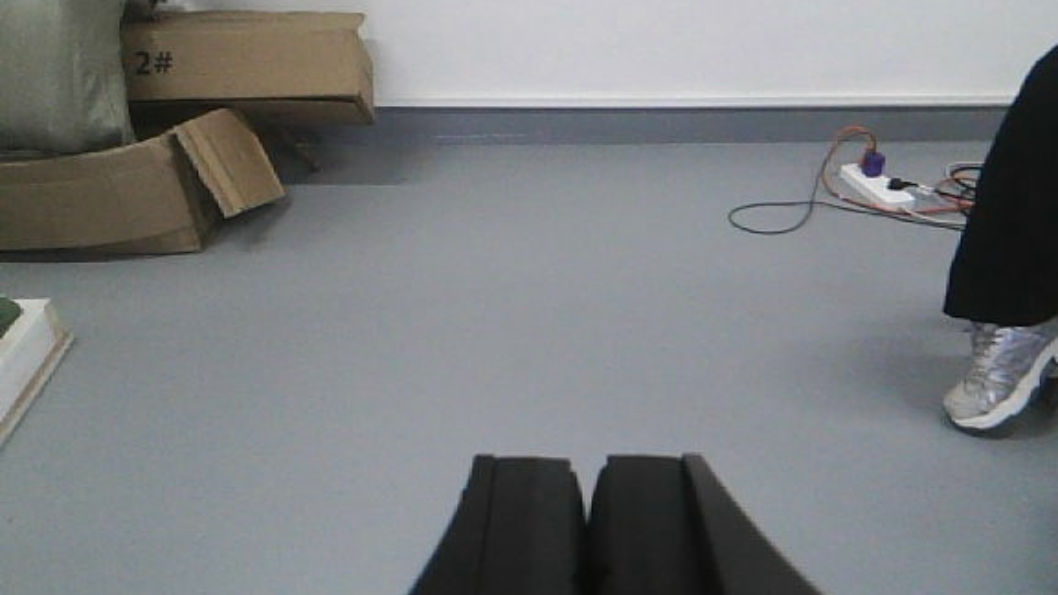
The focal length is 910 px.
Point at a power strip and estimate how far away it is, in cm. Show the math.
Position in the image: (875, 190)
Endpoints: (840, 173), (913, 204)
Size in pixels = √((913 − 840)² + (204 − 173)²) = 79 px
True size ≈ 20.3 cm
Distance from the camera = focal length × true size ÷ size in pixels = 910 × 20.3 ÷ 79 = 233.8 cm
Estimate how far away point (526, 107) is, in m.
2.430
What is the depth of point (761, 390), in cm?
160.0
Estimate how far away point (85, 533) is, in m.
1.291
